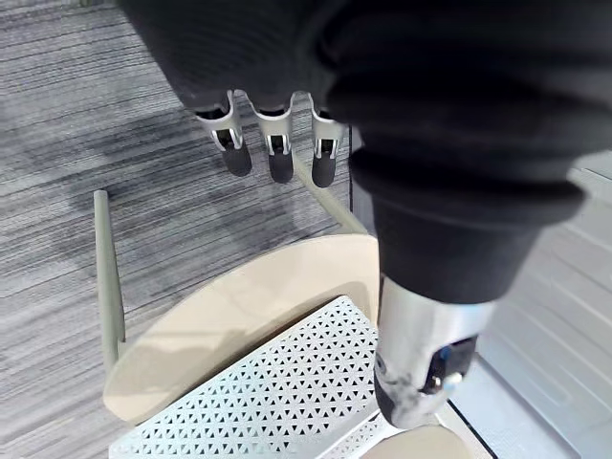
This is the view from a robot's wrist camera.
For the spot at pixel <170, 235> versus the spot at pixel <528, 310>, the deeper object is the spot at pixel <170, 235>.
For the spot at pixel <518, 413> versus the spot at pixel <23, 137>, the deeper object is the spot at pixel <518, 413>.
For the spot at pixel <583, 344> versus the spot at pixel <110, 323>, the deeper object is the spot at pixel <583, 344>.
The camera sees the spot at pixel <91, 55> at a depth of 43.2 centimeters.
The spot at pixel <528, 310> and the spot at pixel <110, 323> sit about 59.2 centimeters from each other.
